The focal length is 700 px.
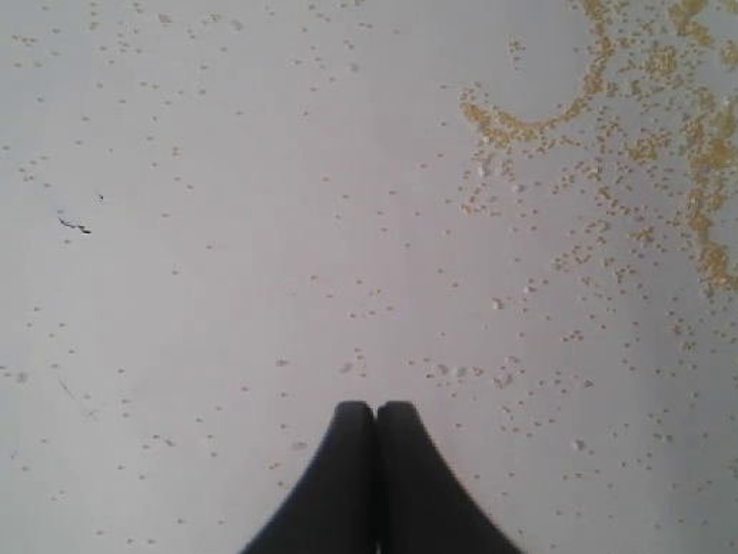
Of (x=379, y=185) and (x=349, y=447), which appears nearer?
(x=349, y=447)

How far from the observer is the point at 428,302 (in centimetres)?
31.8

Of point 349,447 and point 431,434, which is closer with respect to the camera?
point 349,447

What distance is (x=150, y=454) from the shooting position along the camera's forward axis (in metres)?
0.310

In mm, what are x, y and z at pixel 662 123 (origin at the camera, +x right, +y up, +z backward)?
(134, 70, -323)

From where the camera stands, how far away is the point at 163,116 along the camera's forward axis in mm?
308

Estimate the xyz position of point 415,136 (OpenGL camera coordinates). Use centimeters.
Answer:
(2.1, 6.3, -31.6)

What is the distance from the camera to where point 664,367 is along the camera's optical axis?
1.065 ft

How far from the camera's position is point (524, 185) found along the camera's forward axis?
31.9cm

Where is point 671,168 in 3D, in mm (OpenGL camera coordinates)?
(138, 50, -323)

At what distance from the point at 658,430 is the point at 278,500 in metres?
0.175

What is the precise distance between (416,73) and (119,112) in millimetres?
132

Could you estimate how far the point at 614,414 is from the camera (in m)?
0.324

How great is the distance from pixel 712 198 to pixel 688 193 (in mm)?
11

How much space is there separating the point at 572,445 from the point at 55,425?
229 millimetres

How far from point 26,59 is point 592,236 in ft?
0.856

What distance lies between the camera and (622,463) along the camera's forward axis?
325mm

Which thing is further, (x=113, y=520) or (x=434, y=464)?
(x=113, y=520)

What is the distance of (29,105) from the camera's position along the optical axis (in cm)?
30.4

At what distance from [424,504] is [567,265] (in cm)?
25.4

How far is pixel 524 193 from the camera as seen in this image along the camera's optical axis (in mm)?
319
